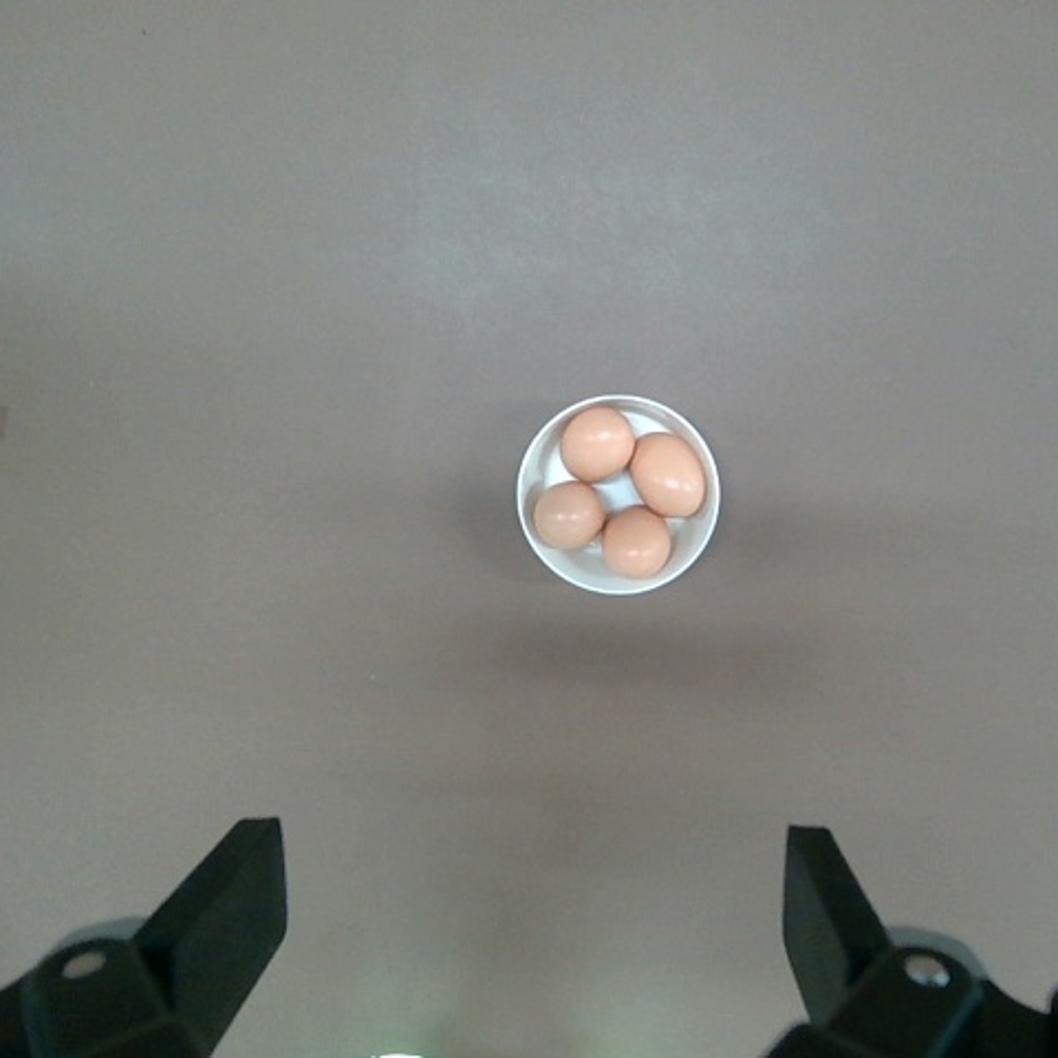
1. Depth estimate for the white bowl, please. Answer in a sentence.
Its depth is about 52.4 cm.
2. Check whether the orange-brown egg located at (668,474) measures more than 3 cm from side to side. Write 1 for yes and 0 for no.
1
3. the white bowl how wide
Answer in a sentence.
I'd put it at 12.1 cm.
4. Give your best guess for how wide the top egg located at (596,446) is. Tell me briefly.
Looks like 4.4 cm.
